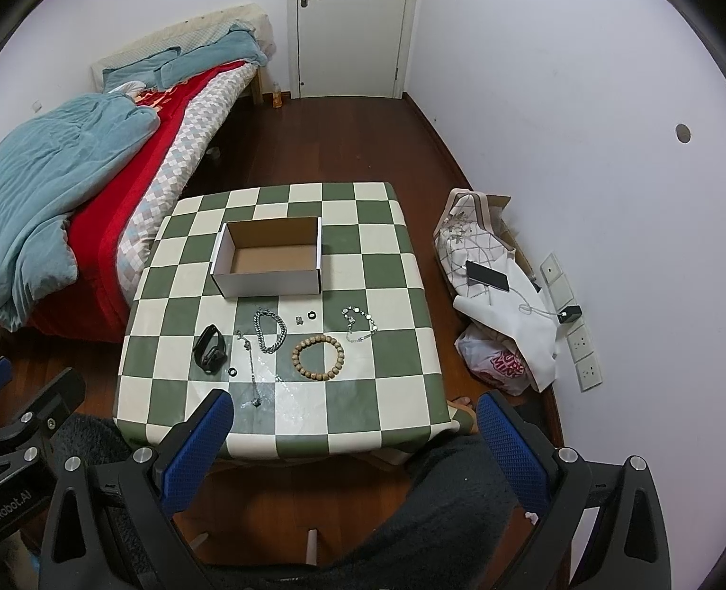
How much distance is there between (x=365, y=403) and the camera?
0.40 meters

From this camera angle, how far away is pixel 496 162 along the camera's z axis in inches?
41.31

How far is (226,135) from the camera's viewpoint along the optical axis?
1601 millimetres

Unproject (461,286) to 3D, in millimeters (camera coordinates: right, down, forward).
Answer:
(304, -26, 864)

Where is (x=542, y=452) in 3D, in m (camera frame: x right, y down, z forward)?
(0.053, 0.045, 0.064)

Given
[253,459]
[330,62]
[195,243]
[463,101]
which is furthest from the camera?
[330,62]

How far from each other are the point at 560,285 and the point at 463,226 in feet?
1.25

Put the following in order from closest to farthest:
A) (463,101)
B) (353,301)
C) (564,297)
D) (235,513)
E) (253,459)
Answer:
(253,459)
(353,301)
(235,513)
(564,297)
(463,101)

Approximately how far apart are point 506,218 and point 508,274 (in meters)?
0.31

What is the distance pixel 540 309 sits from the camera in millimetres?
754

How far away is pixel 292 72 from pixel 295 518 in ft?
8.70

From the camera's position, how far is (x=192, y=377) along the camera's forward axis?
1.290ft

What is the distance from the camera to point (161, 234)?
0.55m

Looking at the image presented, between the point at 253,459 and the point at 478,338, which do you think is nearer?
the point at 253,459

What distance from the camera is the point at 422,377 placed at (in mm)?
430

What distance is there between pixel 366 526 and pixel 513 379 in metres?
0.59

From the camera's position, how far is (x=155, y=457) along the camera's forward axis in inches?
2.27

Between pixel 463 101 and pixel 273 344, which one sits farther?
pixel 463 101

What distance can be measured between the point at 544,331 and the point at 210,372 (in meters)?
0.81

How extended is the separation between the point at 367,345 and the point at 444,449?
209 millimetres

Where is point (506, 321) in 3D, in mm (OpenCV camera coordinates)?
(382, 65, 707)

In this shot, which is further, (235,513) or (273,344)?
(235,513)

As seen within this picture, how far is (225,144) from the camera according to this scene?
1535mm
